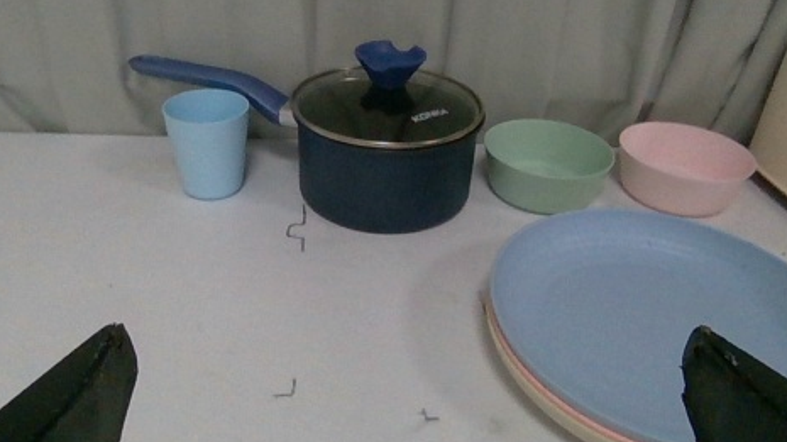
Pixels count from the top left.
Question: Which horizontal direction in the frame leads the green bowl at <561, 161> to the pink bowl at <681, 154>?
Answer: Right.

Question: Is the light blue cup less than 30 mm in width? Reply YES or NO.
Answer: NO.

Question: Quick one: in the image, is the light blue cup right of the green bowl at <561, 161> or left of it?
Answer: Left.

